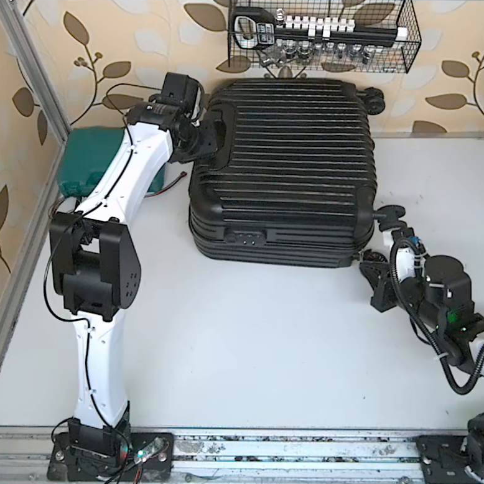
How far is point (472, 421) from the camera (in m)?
0.697
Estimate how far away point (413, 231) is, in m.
0.789
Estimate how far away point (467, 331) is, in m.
0.674
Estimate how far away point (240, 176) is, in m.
0.877
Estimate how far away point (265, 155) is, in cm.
91.3
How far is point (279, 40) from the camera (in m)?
0.902
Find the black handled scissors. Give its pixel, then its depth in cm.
(249, 33), 88.2 cm
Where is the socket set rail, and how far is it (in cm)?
(326, 33), 82.8 cm
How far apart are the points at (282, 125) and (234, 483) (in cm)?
65.9
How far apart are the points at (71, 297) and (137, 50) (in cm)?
68.0
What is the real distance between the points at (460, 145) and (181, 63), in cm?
74.6
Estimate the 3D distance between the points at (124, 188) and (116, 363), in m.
0.239
